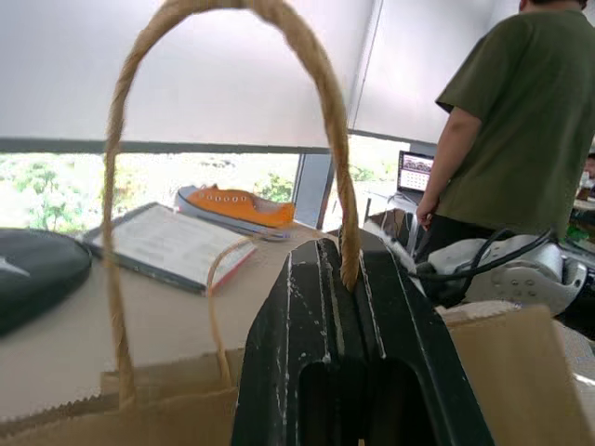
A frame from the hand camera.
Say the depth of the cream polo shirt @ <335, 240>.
not in this picture
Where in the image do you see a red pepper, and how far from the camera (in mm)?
no red pepper in view
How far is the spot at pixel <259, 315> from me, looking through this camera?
about 69 mm
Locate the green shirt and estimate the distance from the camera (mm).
<521, 121>, 979 mm
